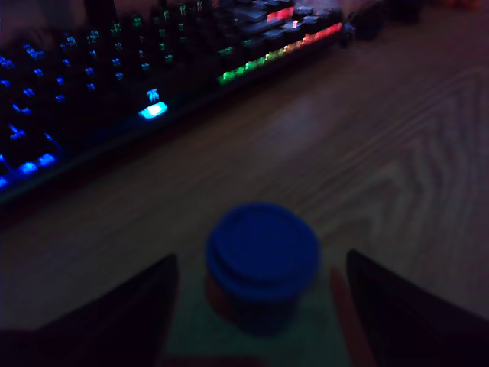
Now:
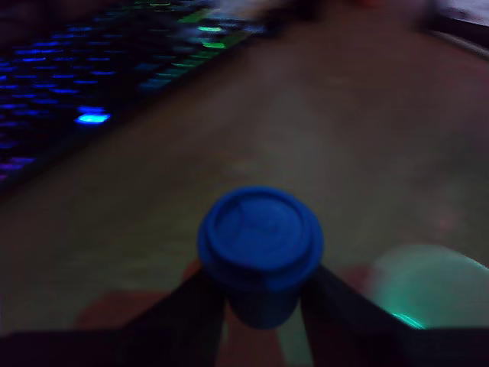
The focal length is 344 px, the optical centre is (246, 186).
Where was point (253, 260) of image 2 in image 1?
moved
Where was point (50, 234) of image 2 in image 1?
[91, 279]
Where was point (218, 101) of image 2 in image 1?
[328, 97]
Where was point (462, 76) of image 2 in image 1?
out of view
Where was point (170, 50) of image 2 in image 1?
[262, 35]
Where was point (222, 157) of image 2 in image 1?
[358, 160]
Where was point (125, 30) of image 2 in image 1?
[203, 18]
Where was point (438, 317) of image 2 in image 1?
out of view
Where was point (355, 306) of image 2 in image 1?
on the gripper
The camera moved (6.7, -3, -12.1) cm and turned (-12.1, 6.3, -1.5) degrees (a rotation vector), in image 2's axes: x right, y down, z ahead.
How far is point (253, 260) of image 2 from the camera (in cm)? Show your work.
In image 1: it moved, so can't triangulate
Estimated depth: about 8.9 cm
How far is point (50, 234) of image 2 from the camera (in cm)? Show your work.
In image 1: (91, 279)
Lens distortion: small
With the camera's turn undone = (91, 279) rotated by (12.1, -6.3, 1.5) degrees = (48, 203)
Disparity in y = 203 - 234 = -31 px
Pixels from centre = 203 - 186 = 17 px
Depth = (focal length * move down - pixels from centre * move ahead) / disparity = (344 * (-3) - 17 * (-12.1)) / (-31) = (-1032 - (-205.7)) / (-31) = -826.3 / (-31) = 26.7 cm
